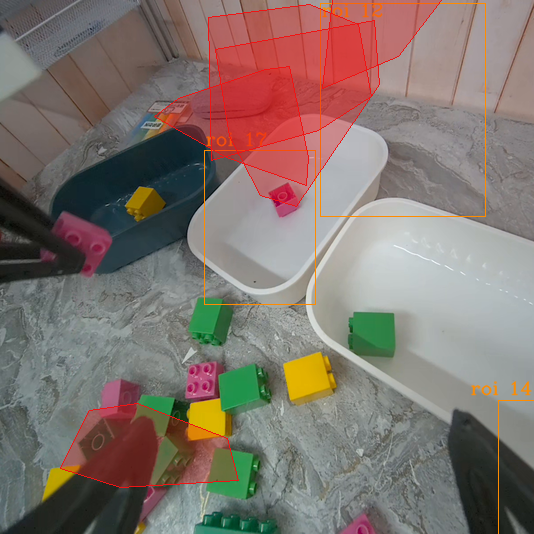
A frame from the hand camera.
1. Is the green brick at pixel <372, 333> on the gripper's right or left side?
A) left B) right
B
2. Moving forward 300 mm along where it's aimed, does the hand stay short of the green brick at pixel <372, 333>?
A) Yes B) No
B
